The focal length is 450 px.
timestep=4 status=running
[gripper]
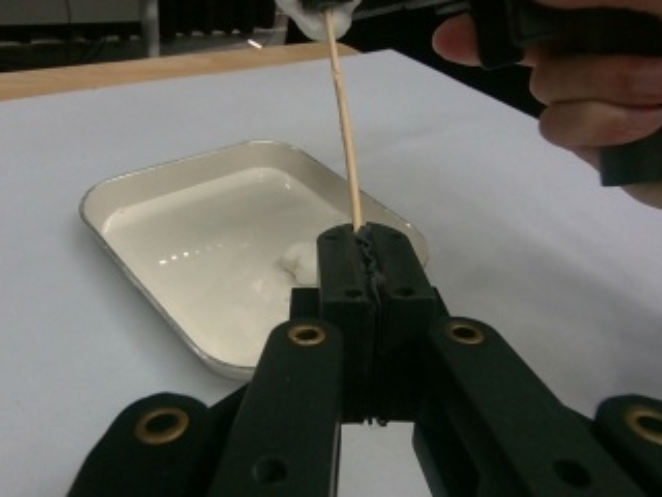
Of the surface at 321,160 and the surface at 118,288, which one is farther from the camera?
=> surface at 321,160
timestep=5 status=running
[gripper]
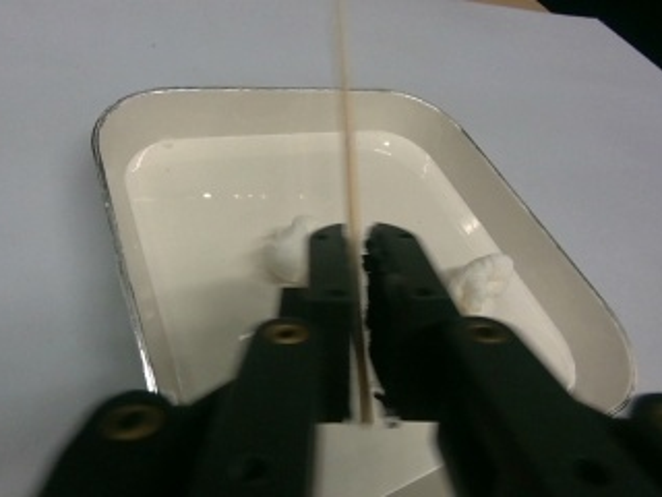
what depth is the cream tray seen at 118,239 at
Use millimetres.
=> 115
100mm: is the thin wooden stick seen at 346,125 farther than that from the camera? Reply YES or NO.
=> YES
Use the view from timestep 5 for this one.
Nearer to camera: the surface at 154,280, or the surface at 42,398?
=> surface at 42,398
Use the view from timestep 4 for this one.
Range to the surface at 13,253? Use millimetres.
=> 216
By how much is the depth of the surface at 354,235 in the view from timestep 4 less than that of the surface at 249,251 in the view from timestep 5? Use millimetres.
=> 42
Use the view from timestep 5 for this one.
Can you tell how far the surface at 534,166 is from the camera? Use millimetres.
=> 241
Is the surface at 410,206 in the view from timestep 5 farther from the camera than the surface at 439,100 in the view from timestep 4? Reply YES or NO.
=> NO
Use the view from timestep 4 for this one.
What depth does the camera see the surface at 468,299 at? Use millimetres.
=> 262
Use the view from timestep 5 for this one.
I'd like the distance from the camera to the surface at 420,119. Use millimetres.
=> 208
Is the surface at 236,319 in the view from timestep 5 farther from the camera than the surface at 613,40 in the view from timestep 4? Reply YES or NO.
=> NO
